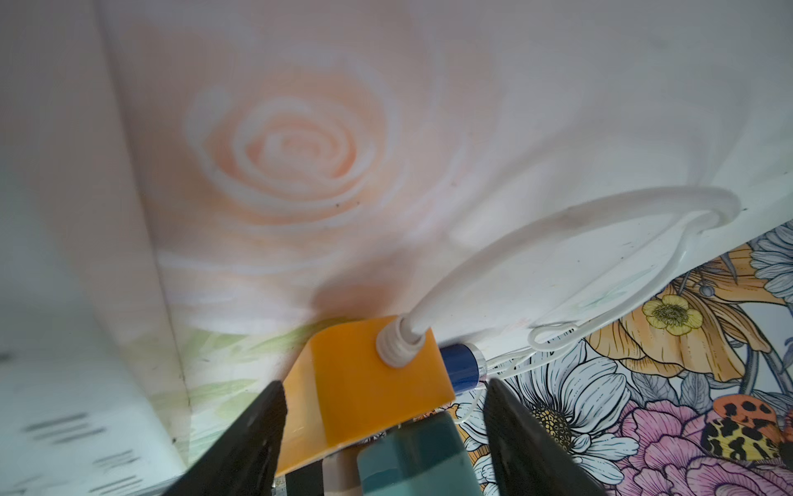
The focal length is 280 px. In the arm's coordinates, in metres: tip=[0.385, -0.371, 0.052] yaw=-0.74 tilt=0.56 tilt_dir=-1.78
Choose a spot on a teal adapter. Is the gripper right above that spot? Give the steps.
Teal adapter: pixel (412, 459)
Spot straight below the gripper: (381, 372)
Error right in the picture ≈ 0.003 m
Error up in the picture ≈ -0.017 m
Picture right, in the arm's axes = (cos(yaw), sin(yaw)) = (cos(-0.74), sin(-0.74)) = (0.738, -0.674)
Picture up, in the arm's axes = (-sin(yaw), cos(yaw)) = (0.674, 0.738)
Move = error right × picture right + error up × picture up = 0.003 × (0.738, -0.674) + (-0.017) × (0.674, 0.738) = (-0.009, -0.015) m
Goal = tip + move = (0.385, -0.371) + (-0.009, -0.015) = (0.376, -0.386) m
Distance to move = √((-0.009)² + (-0.015)²) = 0.017 m
Lined up (within 0.02 m)? 0.017 < 0.02, so yes
